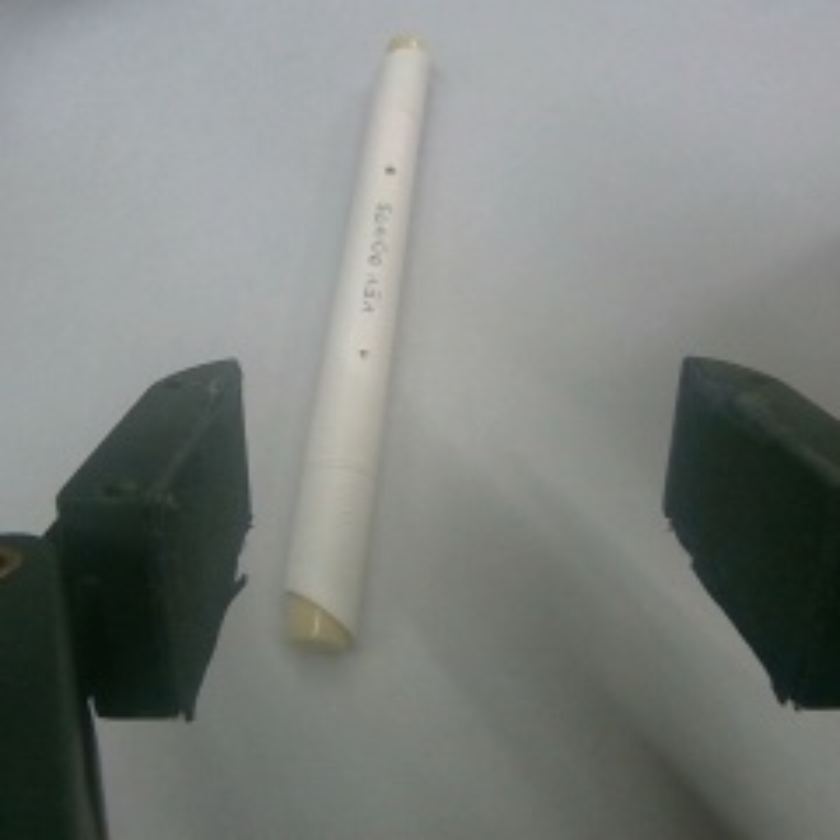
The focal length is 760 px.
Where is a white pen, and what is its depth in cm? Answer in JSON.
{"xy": [341, 463], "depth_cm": 13.0}
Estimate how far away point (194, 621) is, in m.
0.08
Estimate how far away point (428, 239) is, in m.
0.17
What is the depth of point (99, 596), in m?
0.07
